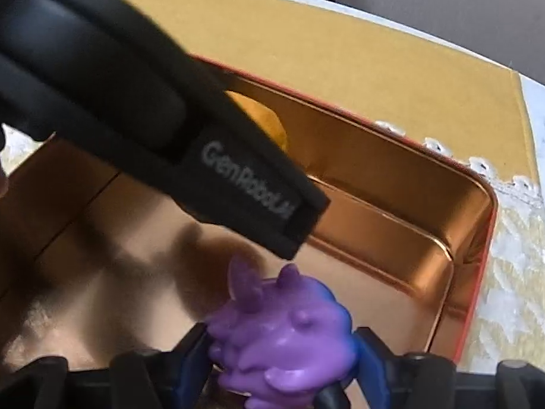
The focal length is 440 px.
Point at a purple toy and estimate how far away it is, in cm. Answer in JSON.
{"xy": [283, 341], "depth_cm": 11.8}
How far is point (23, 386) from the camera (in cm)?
7.6
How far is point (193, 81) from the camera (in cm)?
6.3
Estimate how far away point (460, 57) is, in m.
0.380
